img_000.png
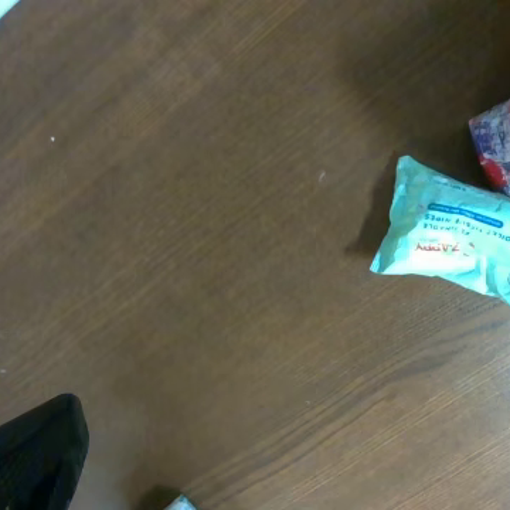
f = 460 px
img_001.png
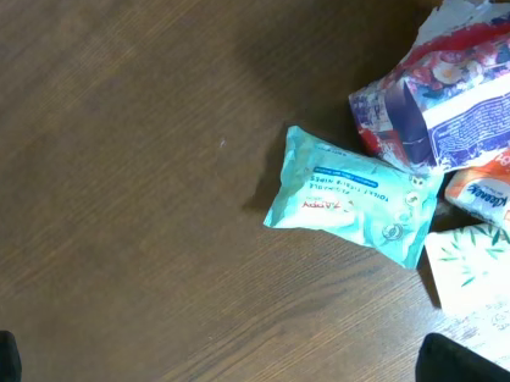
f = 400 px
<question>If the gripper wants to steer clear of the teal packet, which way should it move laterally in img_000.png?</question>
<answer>Left.</answer>
